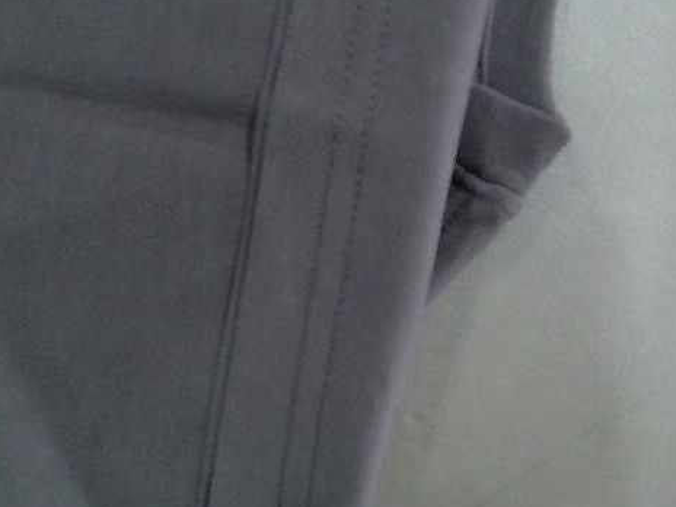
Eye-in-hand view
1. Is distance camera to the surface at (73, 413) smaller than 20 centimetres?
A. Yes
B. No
A. Yes
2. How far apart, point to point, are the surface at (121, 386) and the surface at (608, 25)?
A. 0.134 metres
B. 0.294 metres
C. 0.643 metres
A. 0.134 metres
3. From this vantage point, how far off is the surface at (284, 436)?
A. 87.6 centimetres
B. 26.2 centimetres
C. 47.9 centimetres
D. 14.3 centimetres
D. 14.3 centimetres
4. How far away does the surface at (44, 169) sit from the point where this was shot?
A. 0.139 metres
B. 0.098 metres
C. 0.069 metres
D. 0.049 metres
A. 0.139 metres
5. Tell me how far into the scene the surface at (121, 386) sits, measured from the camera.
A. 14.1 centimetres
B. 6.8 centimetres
A. 14.1 centimetres
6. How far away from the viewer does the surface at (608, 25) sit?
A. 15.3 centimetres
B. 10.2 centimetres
A. 15.3 centimetres
